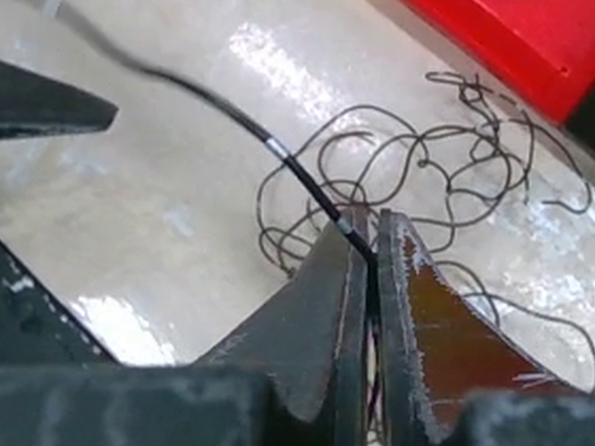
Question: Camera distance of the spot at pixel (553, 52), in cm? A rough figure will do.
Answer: It's 38 cm away.

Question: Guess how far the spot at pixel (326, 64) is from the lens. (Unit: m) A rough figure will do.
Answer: Its depth is about 0.44 m.

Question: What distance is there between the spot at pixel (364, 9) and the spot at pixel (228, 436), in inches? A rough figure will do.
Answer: I get 17 in.

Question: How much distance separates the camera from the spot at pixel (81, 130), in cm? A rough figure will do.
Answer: About 25 cm.

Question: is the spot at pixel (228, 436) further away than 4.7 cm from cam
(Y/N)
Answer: N

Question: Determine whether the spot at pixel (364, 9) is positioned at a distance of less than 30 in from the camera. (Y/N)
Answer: Y

